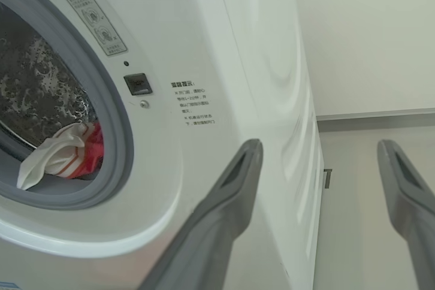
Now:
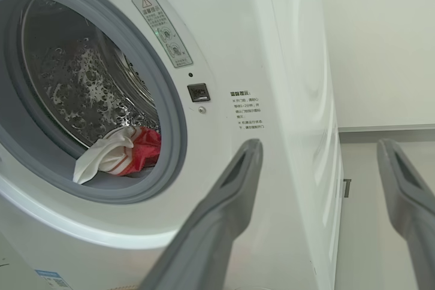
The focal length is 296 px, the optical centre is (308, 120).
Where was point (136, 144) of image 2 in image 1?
[89, 143]
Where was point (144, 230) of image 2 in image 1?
[100, 236]
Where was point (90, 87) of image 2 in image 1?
[42, 80]
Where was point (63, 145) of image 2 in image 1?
[6, 147]
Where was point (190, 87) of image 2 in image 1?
[127, 78]
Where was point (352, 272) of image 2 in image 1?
[331, 267]
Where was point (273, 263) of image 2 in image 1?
[241, 268]
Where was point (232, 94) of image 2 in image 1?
[173, 85]
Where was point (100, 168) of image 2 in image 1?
[47, 171]
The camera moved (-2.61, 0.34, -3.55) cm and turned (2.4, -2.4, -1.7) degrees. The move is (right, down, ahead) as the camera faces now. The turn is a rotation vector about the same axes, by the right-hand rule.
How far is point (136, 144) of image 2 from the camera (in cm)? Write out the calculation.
In image 1: (89, 143)
Lens distortion: too large to triangulate
Estimated depth ≈ 46.0 cm
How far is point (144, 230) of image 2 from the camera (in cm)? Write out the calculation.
In image 1: (100, 236)
Lens distortion: too large to triangulate
Estimated depth ≈ 41.8 cm
